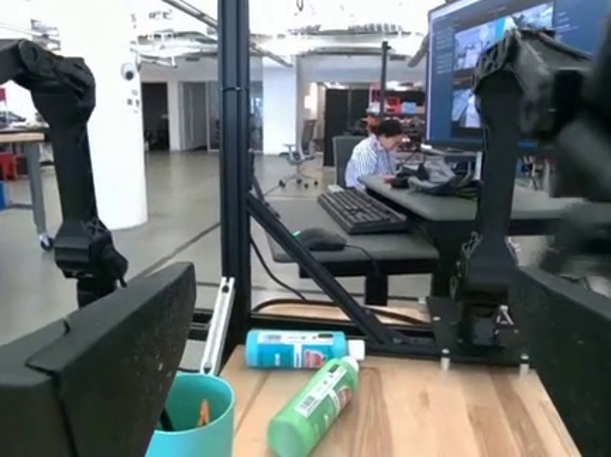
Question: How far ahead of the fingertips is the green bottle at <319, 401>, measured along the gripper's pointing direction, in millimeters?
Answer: 290 millimeters in the pointing direction.

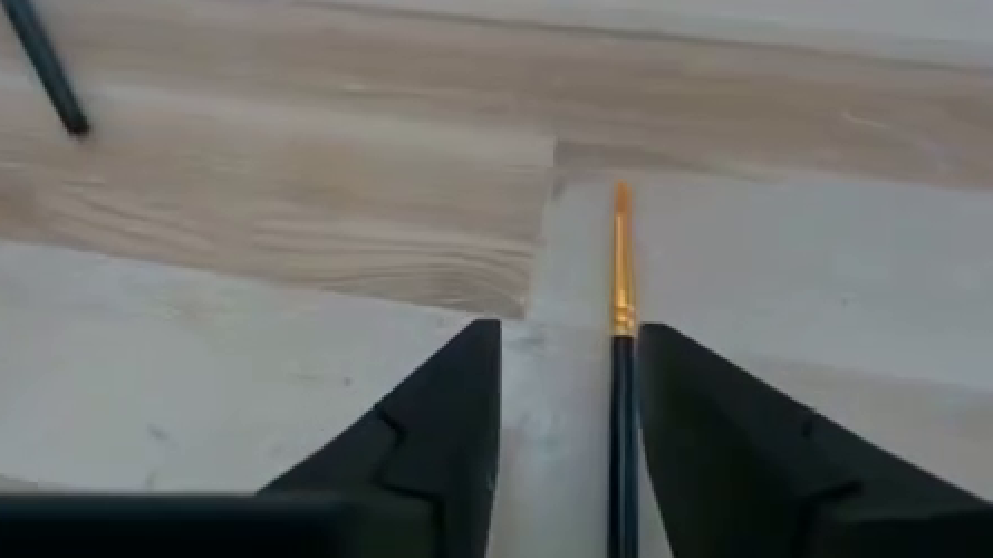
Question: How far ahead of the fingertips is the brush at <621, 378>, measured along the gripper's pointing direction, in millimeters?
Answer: 13 millimeters in the pointing direction.

